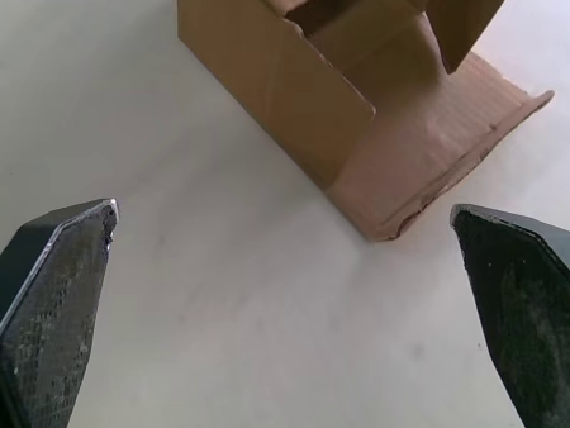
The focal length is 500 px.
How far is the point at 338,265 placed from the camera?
0.620ft

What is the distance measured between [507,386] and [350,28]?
16.6cm

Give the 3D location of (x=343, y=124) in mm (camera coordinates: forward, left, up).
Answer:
(169, -20, 30)

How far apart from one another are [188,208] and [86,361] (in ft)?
0.372

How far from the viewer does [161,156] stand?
0.200m

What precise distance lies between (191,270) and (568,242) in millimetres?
133

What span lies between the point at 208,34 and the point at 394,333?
137mm

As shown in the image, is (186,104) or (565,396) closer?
(565,396)

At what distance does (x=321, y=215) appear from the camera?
0.197m

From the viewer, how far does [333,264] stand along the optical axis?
0.189 m

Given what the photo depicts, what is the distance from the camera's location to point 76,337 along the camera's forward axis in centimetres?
7.8

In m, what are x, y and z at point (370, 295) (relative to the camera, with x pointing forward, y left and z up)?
(0.185, -0.031, -0.030)

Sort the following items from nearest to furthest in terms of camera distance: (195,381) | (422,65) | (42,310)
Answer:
1. (42,310)
2. (195,381)
3. (422,65)

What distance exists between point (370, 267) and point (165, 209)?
0.265ft

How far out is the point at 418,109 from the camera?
0.222 meters

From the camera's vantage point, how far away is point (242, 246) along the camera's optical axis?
0.619ft

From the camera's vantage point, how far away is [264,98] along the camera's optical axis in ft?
0.647

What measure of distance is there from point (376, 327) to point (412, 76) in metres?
0.117

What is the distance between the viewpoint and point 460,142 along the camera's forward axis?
0.217m

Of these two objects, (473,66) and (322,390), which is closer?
(322,390)

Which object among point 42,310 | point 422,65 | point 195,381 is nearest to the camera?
point 42,310

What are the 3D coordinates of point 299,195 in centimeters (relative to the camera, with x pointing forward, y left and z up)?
(20.0, -0.6, 0.7)

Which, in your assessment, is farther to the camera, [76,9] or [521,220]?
[76,9]
